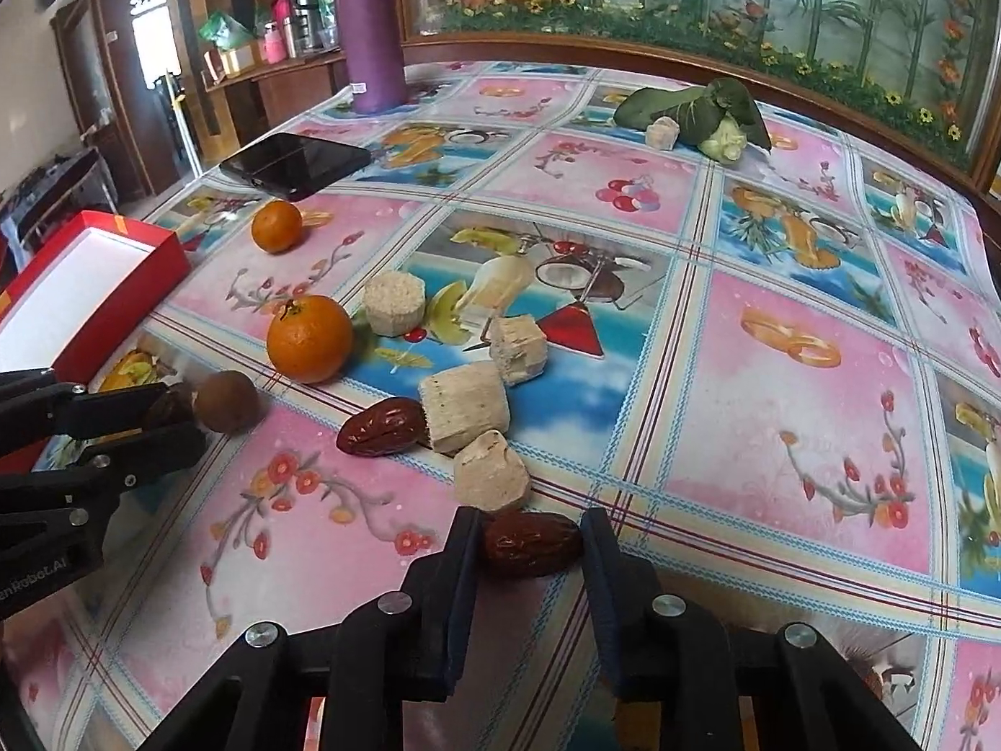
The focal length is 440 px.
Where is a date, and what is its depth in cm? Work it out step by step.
Pixel: (387, 427)
Edges: (372, 404), (389, 454)
Apparent size = √((389 − 372)² + (454 − 404)²) = 53 px
Actual size ≈ 1.7 cm
Depth = focal length × actual size / apparent size = 440 × 1.7 / 53 = 14.1 cm
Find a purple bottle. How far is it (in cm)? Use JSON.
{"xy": [379, 56], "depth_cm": 34.2}
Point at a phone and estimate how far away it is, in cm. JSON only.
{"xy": [291, 167], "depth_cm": 27.8}
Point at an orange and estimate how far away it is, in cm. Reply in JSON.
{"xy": [311, 329], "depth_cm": 14.4}
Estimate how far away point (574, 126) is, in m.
0.332
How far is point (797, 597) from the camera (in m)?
0.112
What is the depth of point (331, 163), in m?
0.275
